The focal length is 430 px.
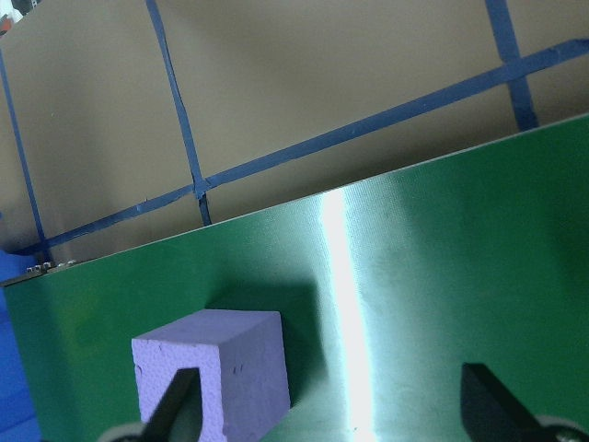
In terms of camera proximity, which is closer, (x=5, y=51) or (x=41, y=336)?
(x=41, y=336)

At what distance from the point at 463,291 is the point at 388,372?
59mm

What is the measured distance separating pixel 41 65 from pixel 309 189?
343mm

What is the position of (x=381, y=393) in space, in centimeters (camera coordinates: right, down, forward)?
(4.4, 9.1, 22.4)

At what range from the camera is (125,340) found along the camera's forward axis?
1.046 feet

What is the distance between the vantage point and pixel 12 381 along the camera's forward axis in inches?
15.46

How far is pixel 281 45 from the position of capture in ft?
1.01

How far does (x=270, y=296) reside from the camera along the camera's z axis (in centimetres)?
25.3

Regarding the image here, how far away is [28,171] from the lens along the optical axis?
0.48 meters

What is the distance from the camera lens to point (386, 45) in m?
0.27

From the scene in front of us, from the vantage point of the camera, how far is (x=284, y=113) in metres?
0.31

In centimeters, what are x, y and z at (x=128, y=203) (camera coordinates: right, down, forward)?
(-16.3, -1.6, 40.8)

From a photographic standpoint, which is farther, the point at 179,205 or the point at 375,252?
the point at 179,205

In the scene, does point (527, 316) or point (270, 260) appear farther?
point (270, 260)

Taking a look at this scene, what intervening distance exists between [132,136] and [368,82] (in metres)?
0.23

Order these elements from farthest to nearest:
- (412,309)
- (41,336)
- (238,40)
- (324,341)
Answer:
(41,336), (238,40), (324,341), (412,309)

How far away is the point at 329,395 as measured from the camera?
0.24 meters

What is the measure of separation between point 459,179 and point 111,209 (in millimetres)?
343

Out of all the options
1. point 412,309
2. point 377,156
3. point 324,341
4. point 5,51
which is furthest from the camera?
point 5,51

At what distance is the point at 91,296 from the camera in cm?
33.3

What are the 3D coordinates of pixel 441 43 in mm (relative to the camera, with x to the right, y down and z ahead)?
(86, -106, 256)

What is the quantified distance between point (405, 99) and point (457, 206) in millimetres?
102

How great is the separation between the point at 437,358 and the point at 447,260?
0.162 feet
